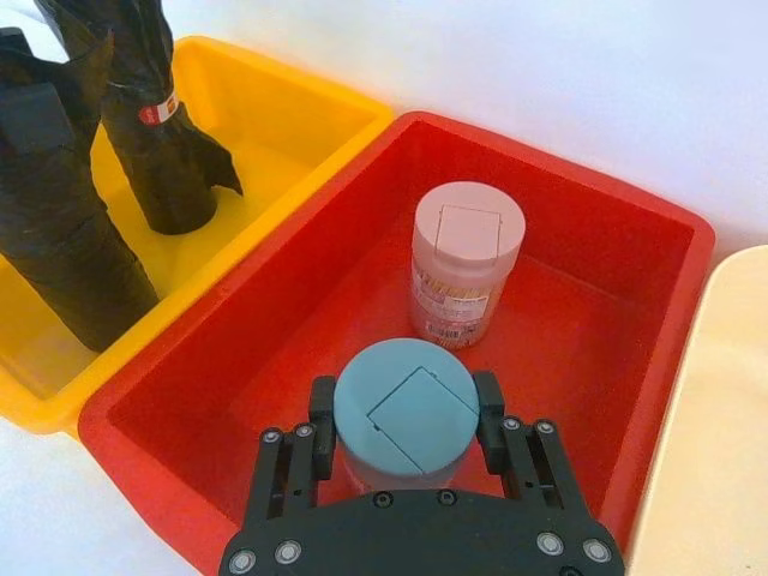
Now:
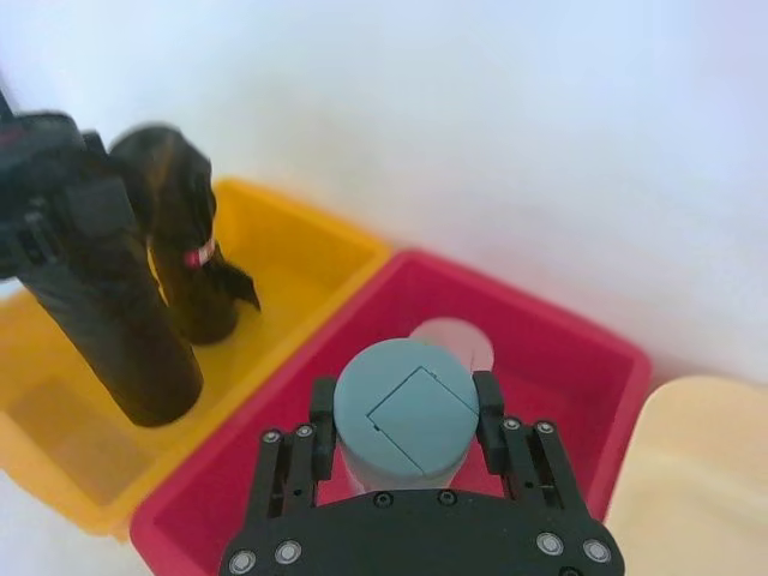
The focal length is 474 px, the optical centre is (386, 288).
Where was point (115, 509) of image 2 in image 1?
[61, 403]
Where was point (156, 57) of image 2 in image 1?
out of view
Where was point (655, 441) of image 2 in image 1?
[708, 325]
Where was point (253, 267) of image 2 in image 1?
[233, 145]
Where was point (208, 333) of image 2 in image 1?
[181, 216]
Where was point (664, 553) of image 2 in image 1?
[712, 448]
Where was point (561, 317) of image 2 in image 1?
[602, 181]
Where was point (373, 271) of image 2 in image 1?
[373, 133]
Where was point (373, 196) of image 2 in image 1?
[371, 42]
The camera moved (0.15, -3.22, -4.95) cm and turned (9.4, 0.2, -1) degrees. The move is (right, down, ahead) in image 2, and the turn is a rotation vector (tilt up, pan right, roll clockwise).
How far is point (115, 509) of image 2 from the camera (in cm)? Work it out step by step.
In image 1: (61, 403)
Lens distortion: small
Without the rotation = (61, 403) rotated by (-9.4, -0.2, 1) degrees = (38, 484)
Shift in x = 38 − 115 = -77 px
Pixels from centre = 38 − 386 = -348 px
Depth = (focal length × move right − pixels from centre × move ahead) / shift = (474 × 0.15 − (-348) × (-4.95)) / (-77) = (71.1 − 1722.6) / (-77) = -1651.5 / (-77) = 21.4 cm
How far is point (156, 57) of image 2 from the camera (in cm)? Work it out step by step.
In image 1: out of view, so can't triangulate
Estimated depth ≈ 41.0 cm
